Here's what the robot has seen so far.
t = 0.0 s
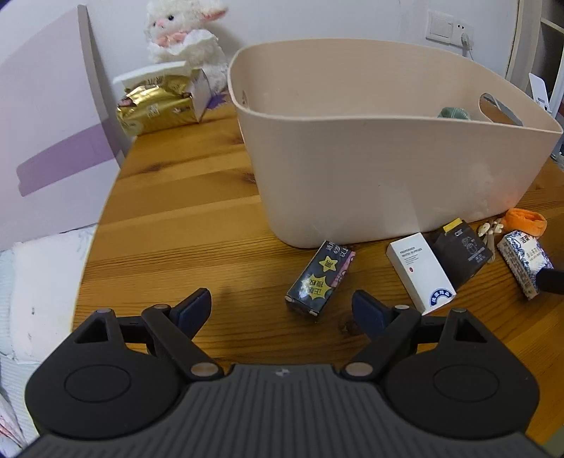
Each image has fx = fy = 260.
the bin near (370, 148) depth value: 12.2 centimeters
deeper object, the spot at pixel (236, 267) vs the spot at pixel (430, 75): the spot at pixel (430, 75)
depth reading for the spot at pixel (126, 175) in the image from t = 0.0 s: 30.1 centimeters
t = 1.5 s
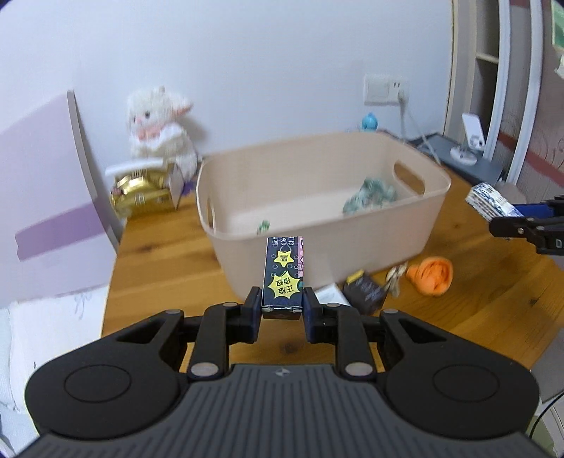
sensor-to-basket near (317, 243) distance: 25.0 centimeters
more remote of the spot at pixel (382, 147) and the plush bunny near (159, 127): the plush bunny near (159, 127)
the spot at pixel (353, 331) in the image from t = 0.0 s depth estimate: 16.6 centimeters
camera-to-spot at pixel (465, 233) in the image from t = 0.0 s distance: 17.0 centimeters
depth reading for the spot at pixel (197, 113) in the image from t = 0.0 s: 36.1 centimeters
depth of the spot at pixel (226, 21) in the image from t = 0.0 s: 41.9 centimeters
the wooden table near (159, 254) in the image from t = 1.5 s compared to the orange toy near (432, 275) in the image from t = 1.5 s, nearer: the orange toy
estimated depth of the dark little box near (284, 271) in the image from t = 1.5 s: 15.2 centimeters
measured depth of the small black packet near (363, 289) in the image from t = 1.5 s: 27.8 centimeters
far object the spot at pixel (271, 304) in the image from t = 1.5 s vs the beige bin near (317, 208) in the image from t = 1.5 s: the beige bin near (317, 208) in the image from t = 1.5 s
